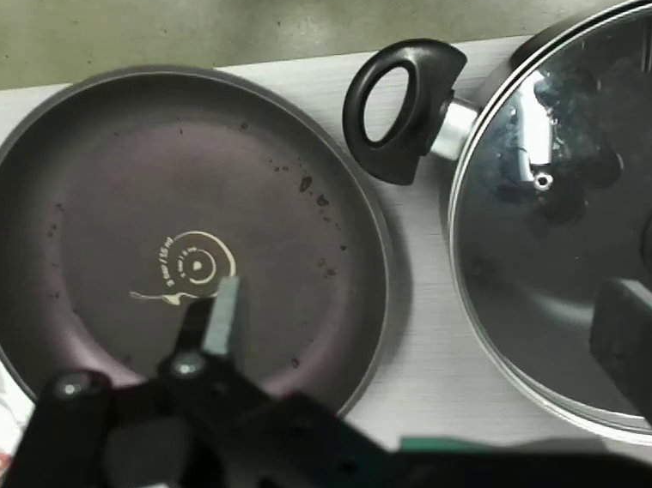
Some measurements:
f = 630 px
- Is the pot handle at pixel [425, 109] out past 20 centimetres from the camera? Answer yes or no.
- Yes
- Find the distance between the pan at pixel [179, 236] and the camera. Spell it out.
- Fifty centimetres
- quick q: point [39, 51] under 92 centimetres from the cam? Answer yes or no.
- No
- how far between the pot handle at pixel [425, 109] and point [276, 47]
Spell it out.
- One hundred eight centimetres
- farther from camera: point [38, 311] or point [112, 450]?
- Point [38, 311]
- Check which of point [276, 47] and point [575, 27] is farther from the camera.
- Point [276, 47]
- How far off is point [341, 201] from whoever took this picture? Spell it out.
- Forty-seven centimetres
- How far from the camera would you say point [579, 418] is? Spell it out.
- Thirty-eight centimetres
